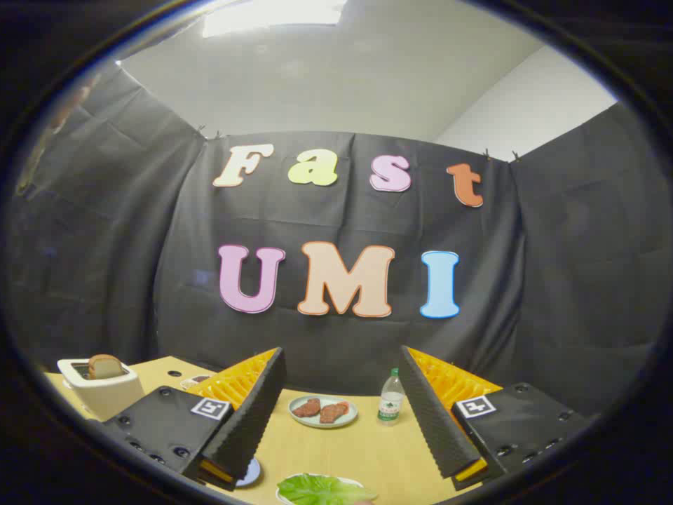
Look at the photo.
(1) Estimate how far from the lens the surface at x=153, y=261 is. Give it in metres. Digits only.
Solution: 0.807
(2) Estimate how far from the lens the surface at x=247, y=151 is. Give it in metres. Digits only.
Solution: 1.052
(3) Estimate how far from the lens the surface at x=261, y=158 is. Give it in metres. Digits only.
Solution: 1.027
